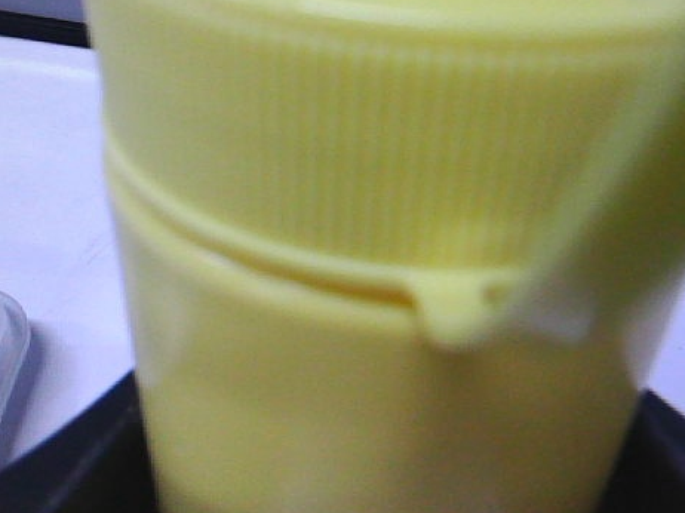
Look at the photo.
Prompt: what depth is point (134, 472) at
Response: 8.0 cm

Prompt: what depth is point (123, 447) at
Response: 7.9 cm

Prompt: what depth is point (321, 267) at
Response: 5.5 cm

Prompt: what depth is point (664, 6) at
Response: 5.9 cm

Prompt: what depth is point (200, 369) at
Response: 6.5 cm

